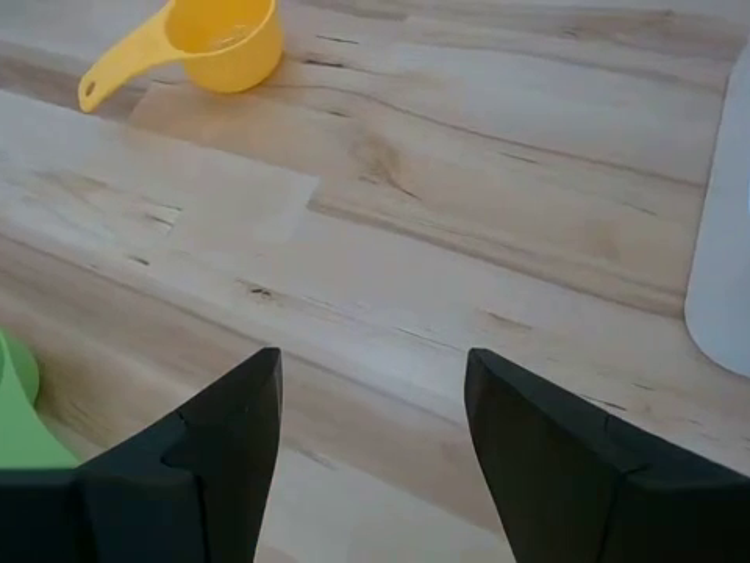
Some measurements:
If you stood opposite the camera facing the lens, which side is the yellow cup on, right or left? Answer in JSON. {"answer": "right"}
With respect to the yellow cup, does a rightward slide of the gripper in the camera image move it away from it or toward it? Answer in JSON. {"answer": "away from it"}
